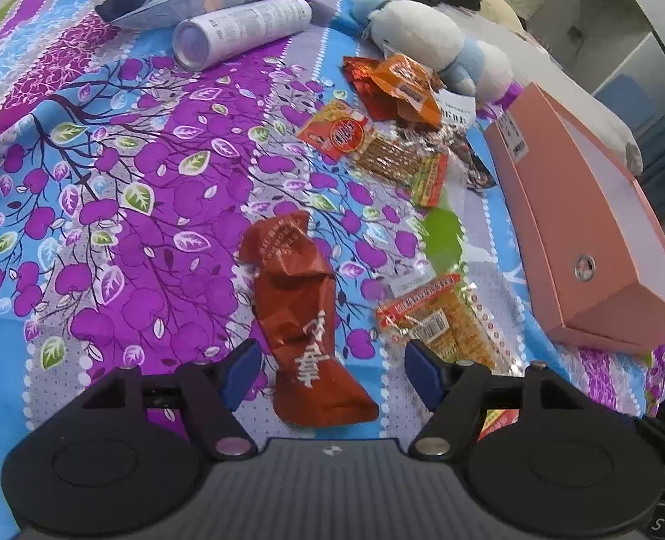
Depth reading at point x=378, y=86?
0.344 meters.
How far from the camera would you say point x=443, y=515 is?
0.040 meters.
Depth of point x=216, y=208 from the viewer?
0.206 meters.
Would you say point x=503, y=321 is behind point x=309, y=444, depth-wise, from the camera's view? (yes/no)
Yes.
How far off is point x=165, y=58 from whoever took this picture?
0.256 meters.
